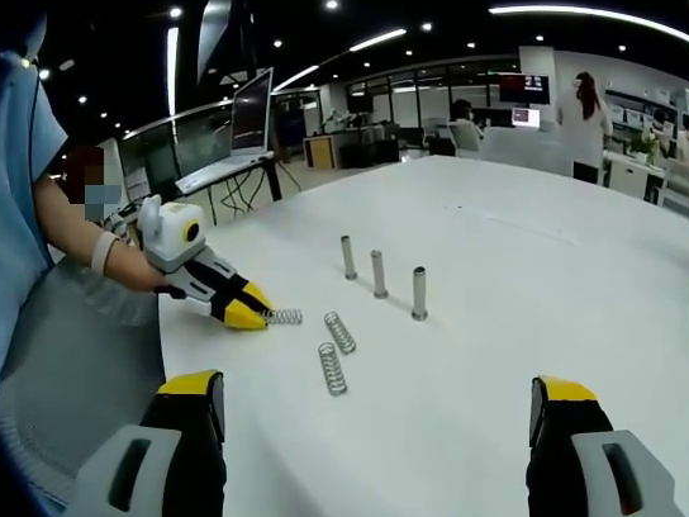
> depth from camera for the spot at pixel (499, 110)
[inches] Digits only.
144.3
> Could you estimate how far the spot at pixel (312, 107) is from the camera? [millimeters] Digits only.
5384
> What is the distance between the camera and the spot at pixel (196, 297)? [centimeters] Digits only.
26.2
